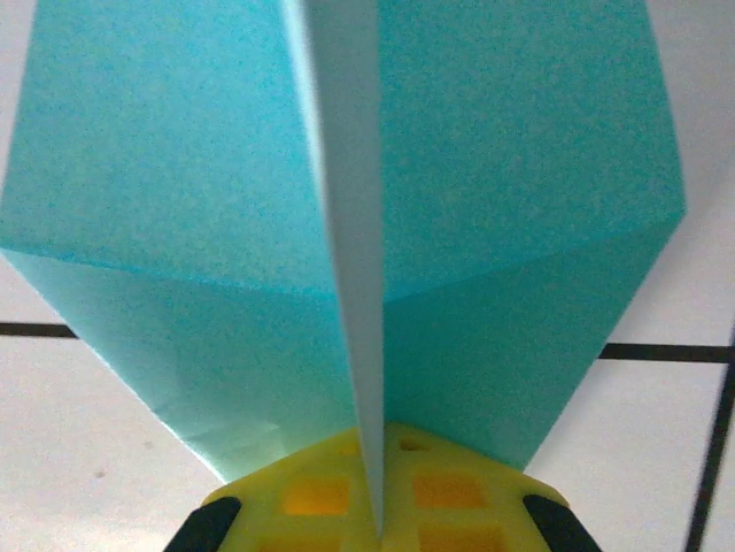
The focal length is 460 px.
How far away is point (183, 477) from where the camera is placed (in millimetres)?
124

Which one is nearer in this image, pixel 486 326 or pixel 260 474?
pixel 260 474

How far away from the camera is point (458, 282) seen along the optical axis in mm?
88

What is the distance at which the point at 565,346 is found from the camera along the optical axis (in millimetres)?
96

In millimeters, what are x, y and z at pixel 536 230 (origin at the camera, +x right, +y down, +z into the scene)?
(33, -10, 87)

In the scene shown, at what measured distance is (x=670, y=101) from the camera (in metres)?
0.08

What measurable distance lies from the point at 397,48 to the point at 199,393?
8.4 centimetres

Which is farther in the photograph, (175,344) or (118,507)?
(118,507)

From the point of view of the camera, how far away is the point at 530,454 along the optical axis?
0.10 m

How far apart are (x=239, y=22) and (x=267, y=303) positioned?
0.05m

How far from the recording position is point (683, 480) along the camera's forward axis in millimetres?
107

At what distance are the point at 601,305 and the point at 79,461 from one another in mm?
142

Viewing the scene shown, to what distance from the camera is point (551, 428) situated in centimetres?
10.7

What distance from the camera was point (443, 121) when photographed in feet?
0.28

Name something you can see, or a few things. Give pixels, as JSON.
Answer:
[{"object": "light-blue paper plane", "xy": [345, 230]}]

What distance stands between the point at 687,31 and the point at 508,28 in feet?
0.10

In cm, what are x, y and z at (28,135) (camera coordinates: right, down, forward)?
(-7.1, -3.1, 9.4)

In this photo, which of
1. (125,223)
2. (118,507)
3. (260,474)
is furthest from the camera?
(118,507)
